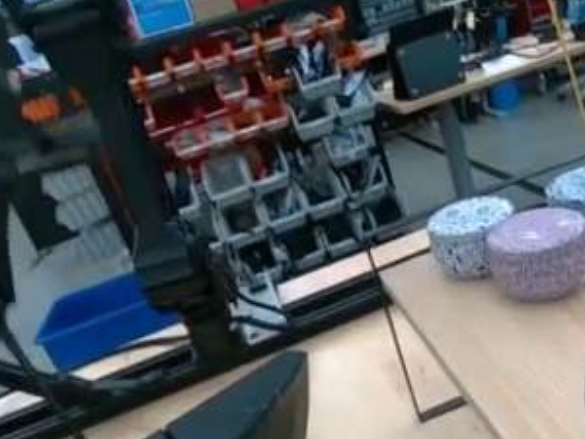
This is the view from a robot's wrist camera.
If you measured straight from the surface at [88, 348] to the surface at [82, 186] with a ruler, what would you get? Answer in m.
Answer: approximately 0.94 m
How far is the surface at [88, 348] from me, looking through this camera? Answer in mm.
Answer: approximately 2384 mm
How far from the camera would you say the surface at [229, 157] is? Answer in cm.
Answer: approximately 252 cm
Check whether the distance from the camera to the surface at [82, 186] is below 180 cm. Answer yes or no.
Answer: no
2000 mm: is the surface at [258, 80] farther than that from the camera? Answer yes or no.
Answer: yes
